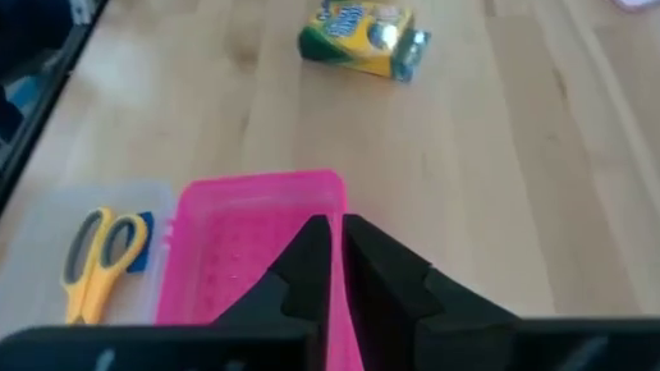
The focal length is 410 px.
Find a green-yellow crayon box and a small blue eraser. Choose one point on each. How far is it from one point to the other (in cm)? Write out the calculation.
Green-yellow crayon box: at (358, 36), depth ≈ 39.9 cm
Small blue eraser: at (137, 266), depth ≈ 33.6 cm
Gap in the image plane ≈ 28.1 cm
Depth gap = 39.9 - 33.6 = 6.3 cm
Straight-line distance = sqrt(gap in the image plane^2 + depth gap^2) = sqrt(28.1^2 + 6.3^2) = 28.8 cm
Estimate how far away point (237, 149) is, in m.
0.387
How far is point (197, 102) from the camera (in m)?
0.430
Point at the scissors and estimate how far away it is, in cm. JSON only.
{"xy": [88, 285], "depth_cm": 32.3}
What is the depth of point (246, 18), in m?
0.491
